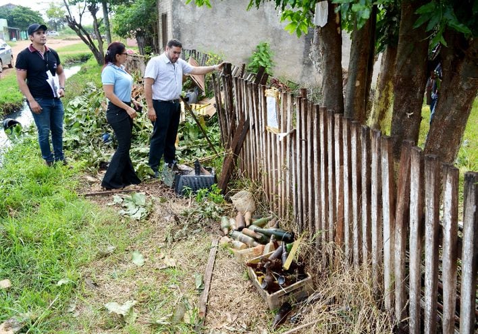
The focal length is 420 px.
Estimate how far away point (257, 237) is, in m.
4.121
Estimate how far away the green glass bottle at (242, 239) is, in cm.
416.4
